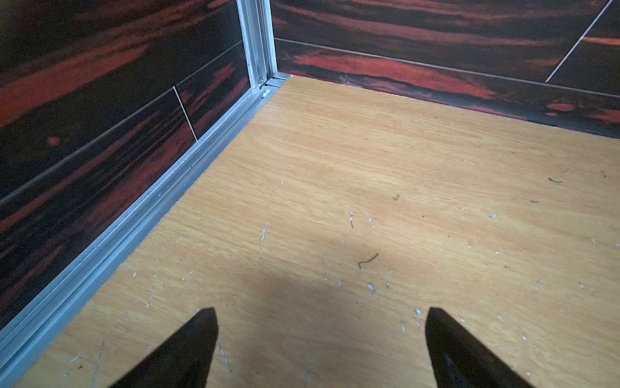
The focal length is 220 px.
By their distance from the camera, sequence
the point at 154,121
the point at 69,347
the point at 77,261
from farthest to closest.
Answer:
the point at 154,121
the point at 77,261
the point at 69,347

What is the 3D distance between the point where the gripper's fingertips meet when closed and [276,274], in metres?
0.096

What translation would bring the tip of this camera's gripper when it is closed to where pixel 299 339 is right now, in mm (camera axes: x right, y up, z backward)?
(-13, -46, -61)

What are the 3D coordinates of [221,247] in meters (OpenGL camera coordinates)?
(-0.088, -0.044, -0.198)

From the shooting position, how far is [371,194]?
0.240 metres

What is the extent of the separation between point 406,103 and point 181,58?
336 mm

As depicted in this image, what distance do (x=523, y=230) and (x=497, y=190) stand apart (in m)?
0.050

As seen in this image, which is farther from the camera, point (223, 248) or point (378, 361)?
point (223, 248)

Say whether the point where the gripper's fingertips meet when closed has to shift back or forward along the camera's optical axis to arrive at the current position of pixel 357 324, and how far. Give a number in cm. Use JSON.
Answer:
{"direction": "forward", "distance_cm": 6.8}

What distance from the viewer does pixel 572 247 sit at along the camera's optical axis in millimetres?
209

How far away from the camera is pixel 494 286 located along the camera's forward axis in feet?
0.602

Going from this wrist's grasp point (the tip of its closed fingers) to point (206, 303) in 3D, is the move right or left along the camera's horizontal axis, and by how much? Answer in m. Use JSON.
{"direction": "left", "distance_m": 0.087}

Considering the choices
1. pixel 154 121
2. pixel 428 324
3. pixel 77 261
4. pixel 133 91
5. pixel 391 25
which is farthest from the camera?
pixel 391 25

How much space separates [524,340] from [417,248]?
92 millimetres

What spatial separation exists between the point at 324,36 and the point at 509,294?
386 mm

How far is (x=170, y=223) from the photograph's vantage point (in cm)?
21.2

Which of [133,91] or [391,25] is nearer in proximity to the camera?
[133,91]

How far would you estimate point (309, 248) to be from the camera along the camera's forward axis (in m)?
0.199

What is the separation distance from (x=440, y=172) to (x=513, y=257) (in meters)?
0.108

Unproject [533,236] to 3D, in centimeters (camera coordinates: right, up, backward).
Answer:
(21.4, -3.7, -21.5)

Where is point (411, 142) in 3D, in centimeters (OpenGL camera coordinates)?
(12.9, 6.9, -29.9)

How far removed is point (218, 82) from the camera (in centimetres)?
34.8

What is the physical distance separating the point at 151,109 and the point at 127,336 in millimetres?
227

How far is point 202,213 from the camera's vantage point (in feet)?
0.722

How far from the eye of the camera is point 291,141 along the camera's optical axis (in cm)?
29.3

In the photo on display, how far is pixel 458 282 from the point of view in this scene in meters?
0.185
